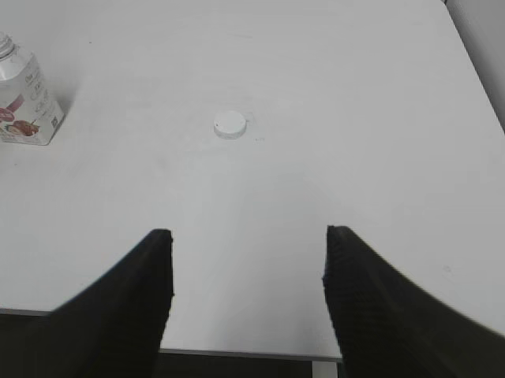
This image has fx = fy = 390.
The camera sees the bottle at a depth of 395 mm.
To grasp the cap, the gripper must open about 39 mm.
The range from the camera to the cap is 457 mm.
